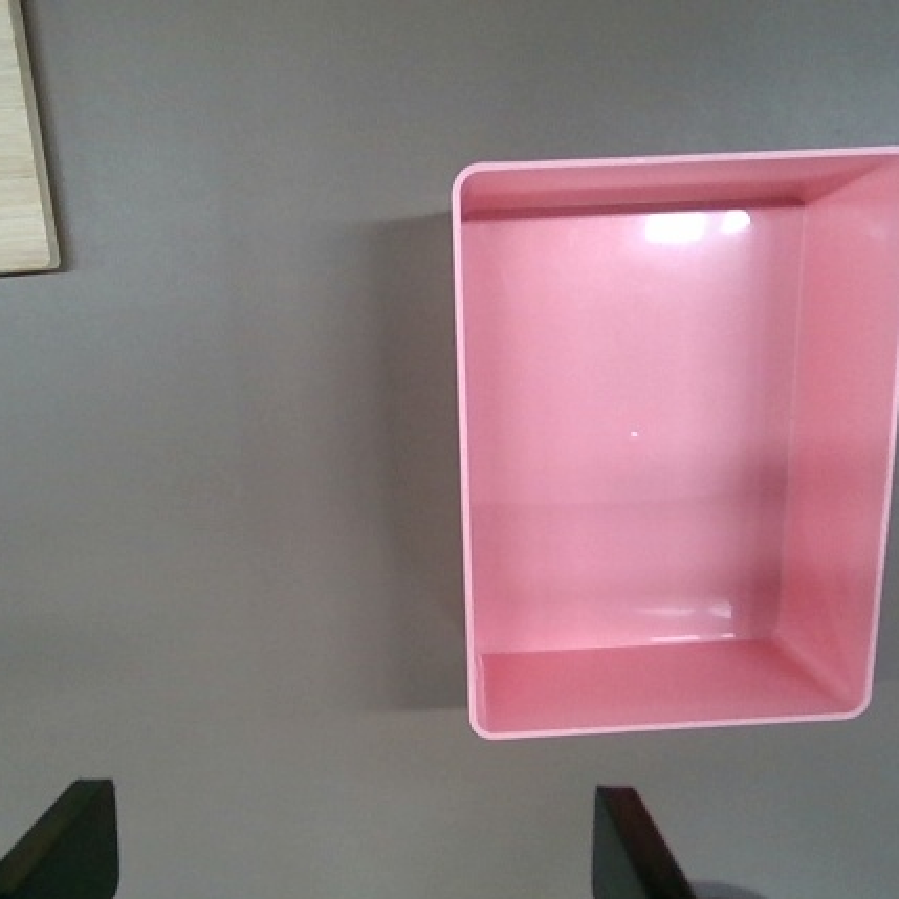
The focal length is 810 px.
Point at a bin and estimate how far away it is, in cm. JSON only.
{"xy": [677, 445], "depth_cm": 54.2}
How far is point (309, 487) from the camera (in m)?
0.545
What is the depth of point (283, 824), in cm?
60.4
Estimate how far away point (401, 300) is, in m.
0.517
